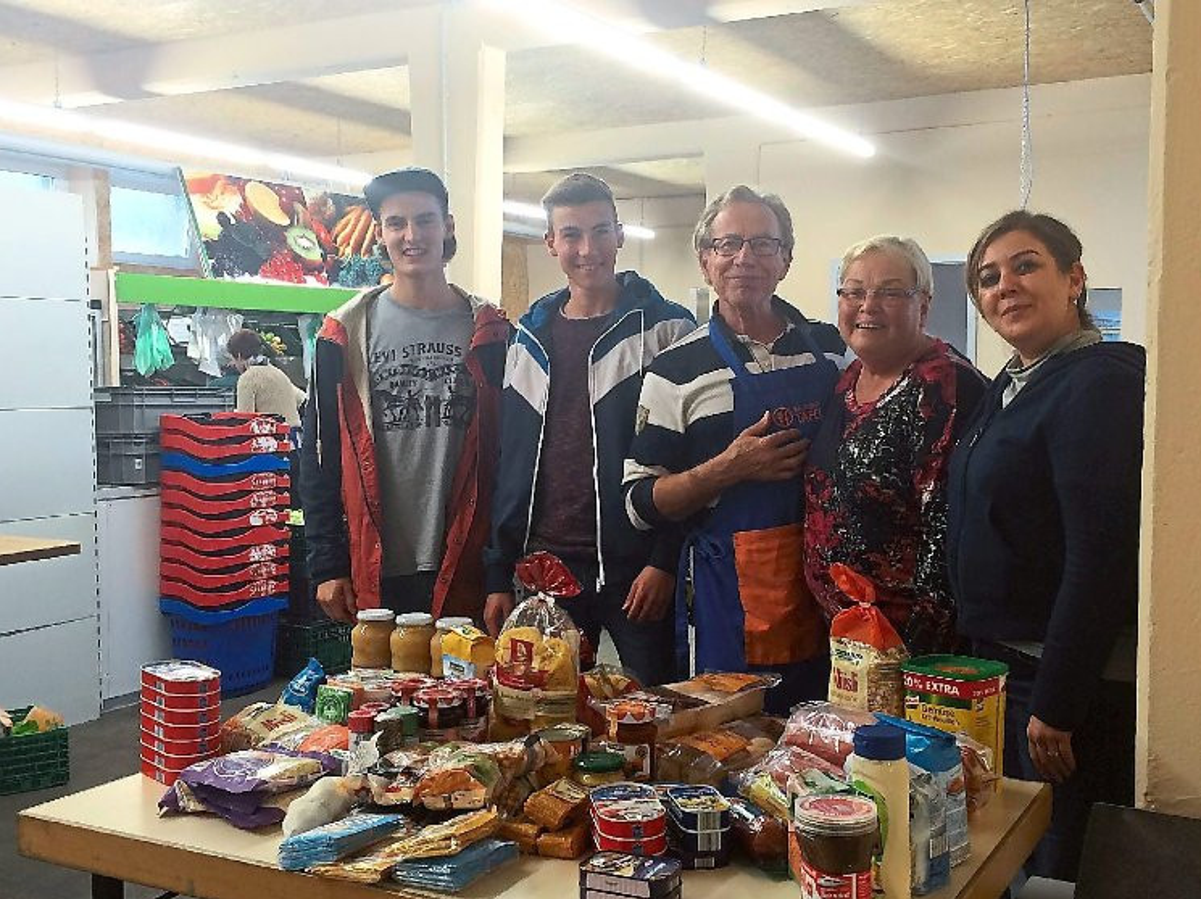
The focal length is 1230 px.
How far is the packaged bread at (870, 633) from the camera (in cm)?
200.0
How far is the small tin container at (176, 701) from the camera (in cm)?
205.7
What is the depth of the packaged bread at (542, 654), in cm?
202.7
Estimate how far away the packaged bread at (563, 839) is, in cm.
170.8
